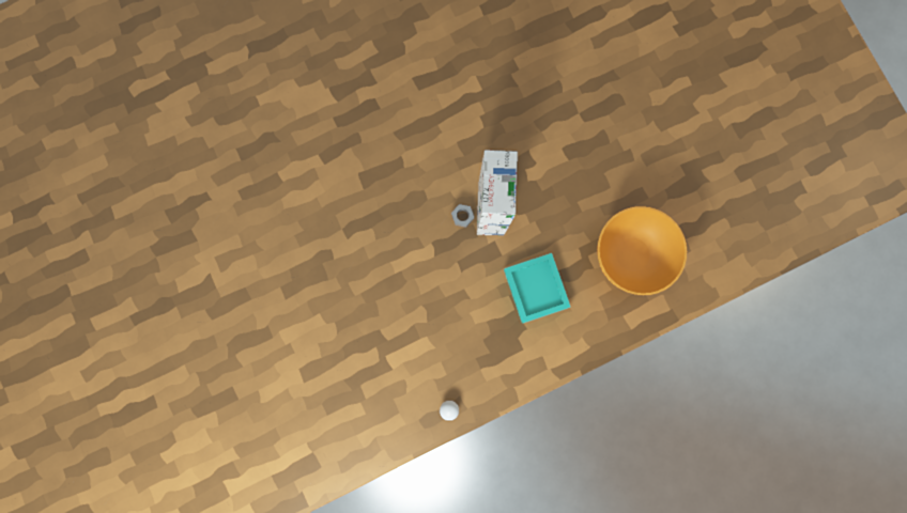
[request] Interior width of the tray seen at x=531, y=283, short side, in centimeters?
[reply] Approx. 6.3cm
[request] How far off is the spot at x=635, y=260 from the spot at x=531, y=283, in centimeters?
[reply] Approx. 17.6cm
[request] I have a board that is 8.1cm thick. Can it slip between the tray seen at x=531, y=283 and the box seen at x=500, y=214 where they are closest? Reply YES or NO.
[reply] NO
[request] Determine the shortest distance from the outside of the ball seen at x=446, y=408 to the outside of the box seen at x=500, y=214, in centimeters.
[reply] Approx. 26.9cm
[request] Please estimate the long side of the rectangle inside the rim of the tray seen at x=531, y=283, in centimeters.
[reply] Approx. 7.4cm
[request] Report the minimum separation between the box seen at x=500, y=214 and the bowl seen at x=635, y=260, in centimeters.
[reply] Approx. 14.3cm
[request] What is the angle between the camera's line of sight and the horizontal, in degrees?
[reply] Approx. 84°
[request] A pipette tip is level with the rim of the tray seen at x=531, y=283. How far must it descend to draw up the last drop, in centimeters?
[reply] Approx. 0.8cm
